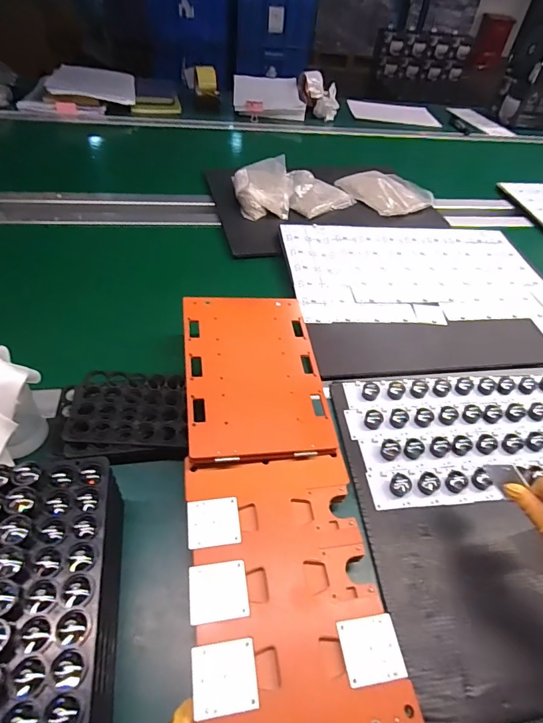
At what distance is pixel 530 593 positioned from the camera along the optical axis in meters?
0.420

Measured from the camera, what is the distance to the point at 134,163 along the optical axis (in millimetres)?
1230

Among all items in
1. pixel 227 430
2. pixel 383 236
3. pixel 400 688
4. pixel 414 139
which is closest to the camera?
pixel 400 688

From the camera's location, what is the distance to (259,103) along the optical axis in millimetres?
1207

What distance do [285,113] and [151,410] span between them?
3.667ft

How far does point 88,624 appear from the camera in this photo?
28.9 centimetres

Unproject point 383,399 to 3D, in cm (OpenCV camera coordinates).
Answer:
(14.9, 5.1, 55.2)

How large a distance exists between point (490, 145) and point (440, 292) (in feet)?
3.276

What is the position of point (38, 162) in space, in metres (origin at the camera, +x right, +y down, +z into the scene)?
(-0.653, -0.559, 1.165)

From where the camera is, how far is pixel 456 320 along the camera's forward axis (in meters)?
0.663

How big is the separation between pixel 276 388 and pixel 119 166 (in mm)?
1055

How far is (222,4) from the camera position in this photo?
1987 mm

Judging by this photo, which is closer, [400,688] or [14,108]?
[400,688]

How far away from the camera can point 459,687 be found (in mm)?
351

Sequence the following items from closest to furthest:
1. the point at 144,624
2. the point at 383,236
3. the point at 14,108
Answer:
the point at 144,624
the point at 383,236
the point at 14,108

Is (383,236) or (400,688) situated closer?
(400,688)

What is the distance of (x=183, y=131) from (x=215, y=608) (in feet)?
4.142

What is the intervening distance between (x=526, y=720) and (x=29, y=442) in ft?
1.732

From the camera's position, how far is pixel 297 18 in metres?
2.040

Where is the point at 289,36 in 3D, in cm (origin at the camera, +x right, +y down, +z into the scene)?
(8.9, -163.8, 209.1)

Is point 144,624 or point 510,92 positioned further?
point 510,92

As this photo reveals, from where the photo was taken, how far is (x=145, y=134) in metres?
1.187

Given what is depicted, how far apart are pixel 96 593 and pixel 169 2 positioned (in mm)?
2506
